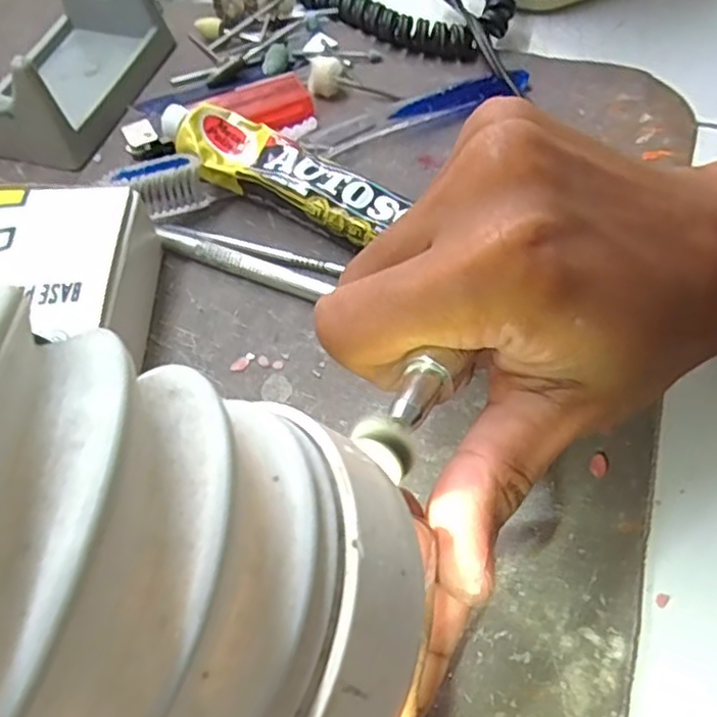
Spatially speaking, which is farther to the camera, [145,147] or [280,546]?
[145,147]

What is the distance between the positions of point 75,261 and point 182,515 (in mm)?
179

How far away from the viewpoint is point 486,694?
0.164 meters

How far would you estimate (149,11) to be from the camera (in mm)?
332

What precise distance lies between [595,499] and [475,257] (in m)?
0.097

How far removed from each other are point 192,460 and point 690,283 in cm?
13.7

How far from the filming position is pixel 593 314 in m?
0.143

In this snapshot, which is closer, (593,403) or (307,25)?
(593,403)

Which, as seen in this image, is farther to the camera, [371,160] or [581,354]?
[371,160]

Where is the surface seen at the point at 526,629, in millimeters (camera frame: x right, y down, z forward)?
(47, 75, 173)

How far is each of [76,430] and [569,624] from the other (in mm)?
155

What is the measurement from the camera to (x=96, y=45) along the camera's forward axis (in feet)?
1.122

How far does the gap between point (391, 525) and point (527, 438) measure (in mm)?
72

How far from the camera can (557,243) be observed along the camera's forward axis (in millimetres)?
140

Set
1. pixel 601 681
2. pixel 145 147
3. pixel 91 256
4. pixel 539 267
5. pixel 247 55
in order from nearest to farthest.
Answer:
pixel 539 267 < pixel 601 681 < pixel 91 256 < pixel 145 147 < pixel 247 55

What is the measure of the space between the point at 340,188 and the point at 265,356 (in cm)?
6.9

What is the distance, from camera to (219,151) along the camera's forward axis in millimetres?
270

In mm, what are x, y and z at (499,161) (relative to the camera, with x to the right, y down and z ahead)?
(30, -41, 145)

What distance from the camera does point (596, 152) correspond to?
0.527 feet

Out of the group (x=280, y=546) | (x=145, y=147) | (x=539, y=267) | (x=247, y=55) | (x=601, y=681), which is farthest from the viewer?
(x=247, y=55)

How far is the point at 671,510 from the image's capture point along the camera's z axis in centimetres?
19.3

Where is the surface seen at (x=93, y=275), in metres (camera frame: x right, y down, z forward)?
(-0.083, -0.025, 0.218)

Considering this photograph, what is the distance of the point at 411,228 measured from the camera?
0.529 ft
